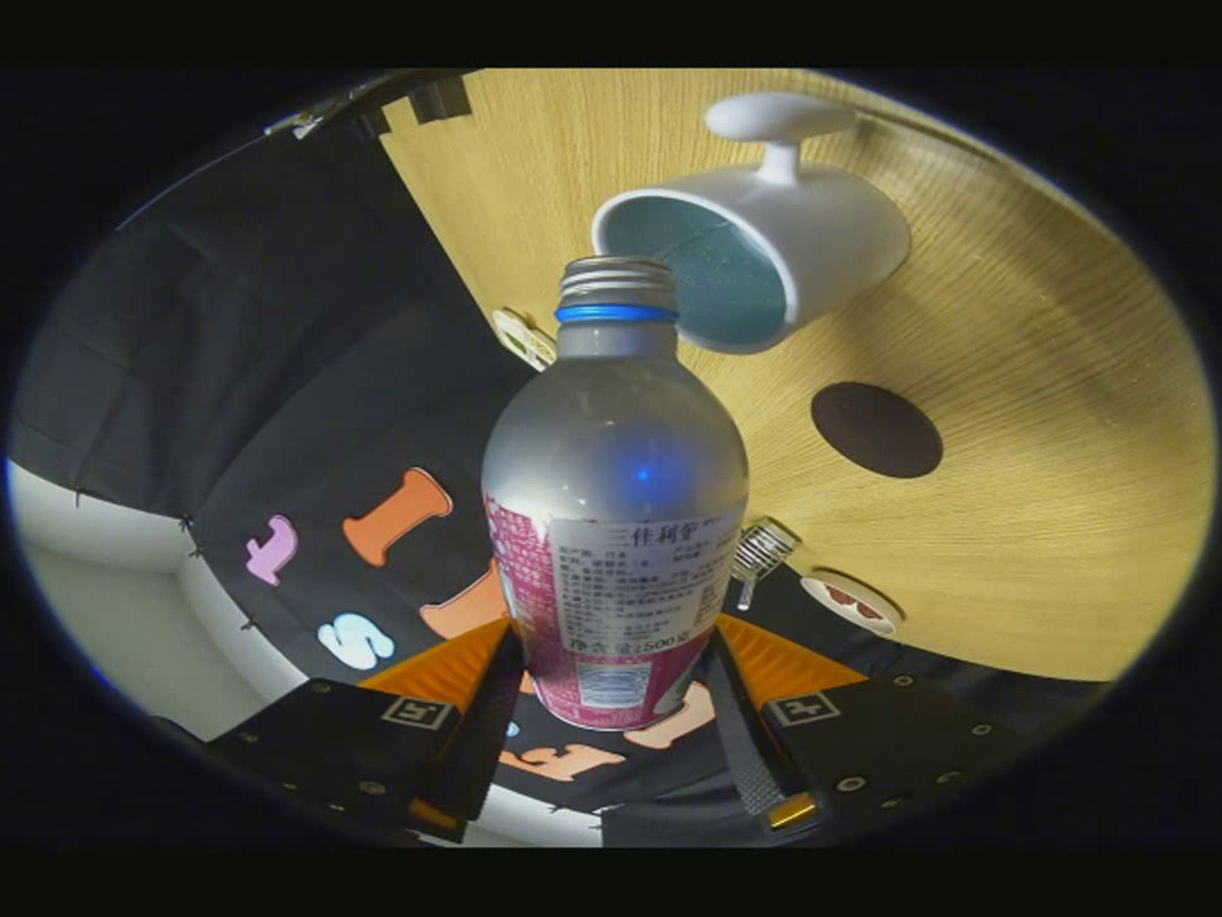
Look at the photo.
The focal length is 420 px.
Could you tell me the width of the bottle at column 614, row 473?
=> The bottle at column 614, row 473 measures 59 millimetres across.
What's the depth of the bottle at column 614, row 473 in this frame?
=> The estimated depth of the bottle at column 614, row 473 from the camera is 77 millimetres.
